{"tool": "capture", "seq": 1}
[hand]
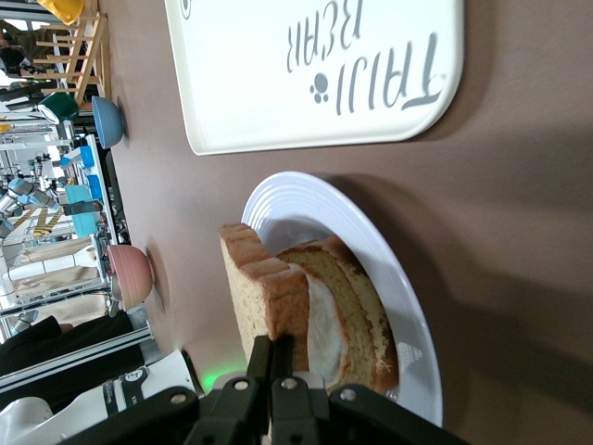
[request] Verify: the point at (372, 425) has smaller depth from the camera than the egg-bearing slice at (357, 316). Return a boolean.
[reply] True
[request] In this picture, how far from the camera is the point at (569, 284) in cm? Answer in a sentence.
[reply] The picture puts the point at (569, 284) at a depth of 14.1 cm.
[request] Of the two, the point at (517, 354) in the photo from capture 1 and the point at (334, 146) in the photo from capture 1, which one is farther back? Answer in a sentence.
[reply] Of the two, the point at (517, 354) in the photo from capture 1 and the point at (334, 146) in the photo from capture 1, the farther is the point at (334, 146) in the photo from capture 1.
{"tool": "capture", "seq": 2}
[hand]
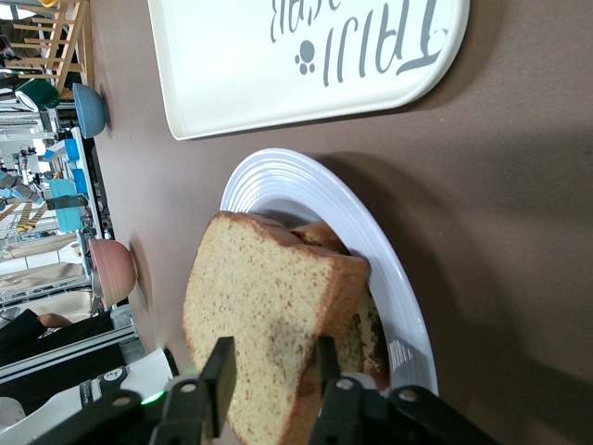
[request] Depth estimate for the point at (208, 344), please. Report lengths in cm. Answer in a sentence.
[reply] The point at (208, 344) sits 22.3 cm from the camera.
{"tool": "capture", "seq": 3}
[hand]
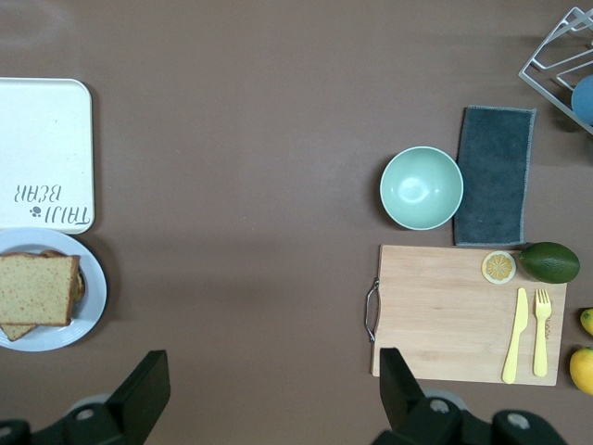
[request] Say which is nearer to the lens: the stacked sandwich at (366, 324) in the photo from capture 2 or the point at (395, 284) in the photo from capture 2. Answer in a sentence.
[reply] Of the two, the stacked sandwich at (366, 324) in the photo from capture 2 and the point at (395, 284) in the photo from capture 2, the one nearest the camera is the point at (395, 284) in the photo from capture 2.
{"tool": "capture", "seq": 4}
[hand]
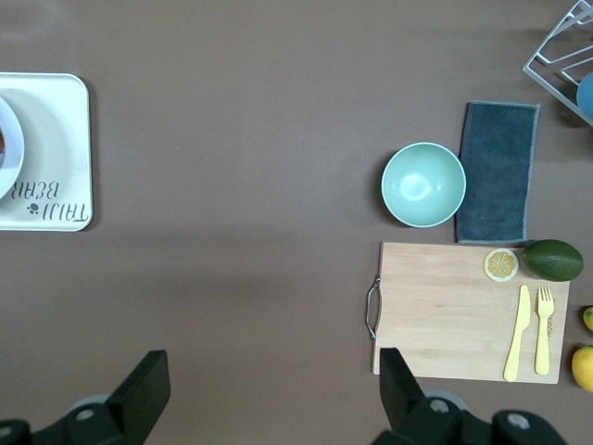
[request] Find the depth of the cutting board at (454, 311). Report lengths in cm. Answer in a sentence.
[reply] The camera sees the cutting board at (454, 311) at a depth of 61.8 cm.
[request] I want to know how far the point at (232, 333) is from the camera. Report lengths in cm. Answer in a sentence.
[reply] The point at (232, 333) appears at a camera distance of 63.8 cm.
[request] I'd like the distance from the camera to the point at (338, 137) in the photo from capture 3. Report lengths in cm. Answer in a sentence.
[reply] The camera sees the point at (338, 137) in the photo from capture 3 at a depth of 61.4 cm.
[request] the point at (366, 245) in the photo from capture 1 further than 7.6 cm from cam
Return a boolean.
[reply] True
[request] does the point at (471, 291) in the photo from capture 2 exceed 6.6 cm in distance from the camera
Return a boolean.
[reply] True
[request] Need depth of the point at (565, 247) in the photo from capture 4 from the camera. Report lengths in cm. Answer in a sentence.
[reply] The point at (565, 247) in the photo from capture 4 has a depth from the camera of 55.4 cm.
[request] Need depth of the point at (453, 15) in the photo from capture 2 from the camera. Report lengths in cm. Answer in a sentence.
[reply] The range from the camera to the point at (453, 15) in the photo from capture 2 is 13.4 cm.
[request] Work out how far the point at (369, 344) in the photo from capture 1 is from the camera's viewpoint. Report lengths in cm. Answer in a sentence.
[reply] The distance from the camera to the point at (369, 344) in the photo from capture 1 is 19.9 cm.
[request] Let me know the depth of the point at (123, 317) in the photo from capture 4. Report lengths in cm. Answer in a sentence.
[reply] As far as I can tell, the point at (123, 317) in the photo from capture 4 is 63.7 cm from the camera.
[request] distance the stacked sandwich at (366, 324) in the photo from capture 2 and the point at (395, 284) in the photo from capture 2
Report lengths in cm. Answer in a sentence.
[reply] The stacked sandwich at (366, 324) in the photo from capture 2 and the point at (395, 284) in the photo from capture 2 are 3.4 cm apart.
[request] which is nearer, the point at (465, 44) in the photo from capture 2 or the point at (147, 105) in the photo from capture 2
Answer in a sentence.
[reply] Of the point at (465, 44) in the photo from capture 2 and the point at (147, 105) in the photo from capture 2, the shallower in depth is the point at (465, 44) in the photo from capture 2.
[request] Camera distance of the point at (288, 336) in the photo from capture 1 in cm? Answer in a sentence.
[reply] The point at (288, 336) in the photo from capture 1 sits 15.5 cm from the camera.
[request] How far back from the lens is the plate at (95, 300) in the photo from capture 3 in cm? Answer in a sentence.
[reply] The plate at (95, 300) in the photo from capture 3 has a depth from the camera of 61.5 cm.
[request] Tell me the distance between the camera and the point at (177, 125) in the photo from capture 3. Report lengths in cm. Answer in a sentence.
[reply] Seen from the camera, the point at (177, 125) in the photo from capture 3 lies at a depth of 61.6 cm.
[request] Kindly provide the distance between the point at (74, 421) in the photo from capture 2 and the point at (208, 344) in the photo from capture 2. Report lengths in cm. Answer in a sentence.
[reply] The distance from the point at (74, 421) in the photo from capture 2 to the point at (208, 344) in the photo from capture 2 is 12.6 cm.
